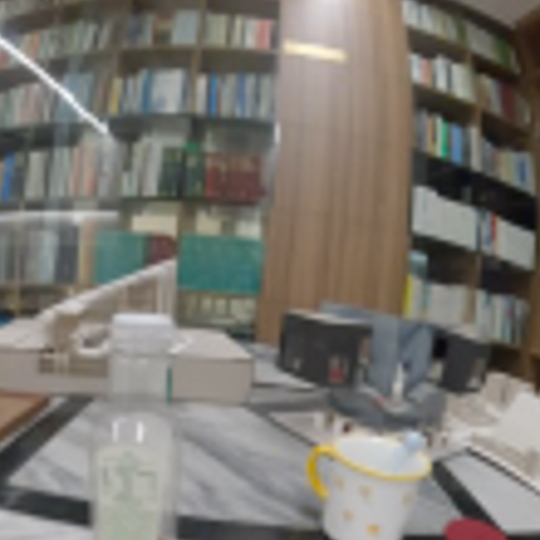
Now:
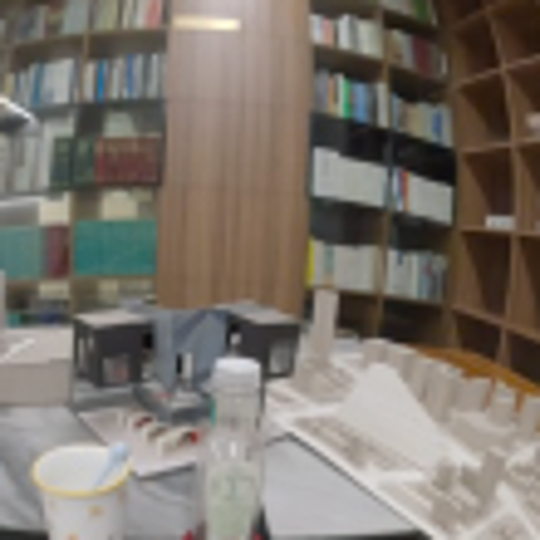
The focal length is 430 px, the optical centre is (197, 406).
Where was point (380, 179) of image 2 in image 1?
[473, 221]
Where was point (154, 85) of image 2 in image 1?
[265, 107]
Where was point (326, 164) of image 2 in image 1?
[425, 202]
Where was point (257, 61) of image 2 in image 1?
[363, 94]
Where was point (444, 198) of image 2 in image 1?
[527, 244]
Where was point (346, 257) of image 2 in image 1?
[440, 295]
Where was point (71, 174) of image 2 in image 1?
[180, 186]
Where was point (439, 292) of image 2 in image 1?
[519, 336]
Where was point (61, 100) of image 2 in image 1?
[171, 110]
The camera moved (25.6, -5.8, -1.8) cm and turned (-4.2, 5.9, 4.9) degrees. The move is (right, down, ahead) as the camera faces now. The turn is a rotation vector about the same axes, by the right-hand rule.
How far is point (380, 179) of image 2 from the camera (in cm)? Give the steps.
Same point in image 1: (473, 221)
Lens distortion: too large to triangulate
Estimated depth ≈ 195.2 cm
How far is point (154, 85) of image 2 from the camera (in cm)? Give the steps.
Same point in image 1: (265, 107)
Lens distortion: too large to triangulate
Estimated depth ≈ 174.7 cm
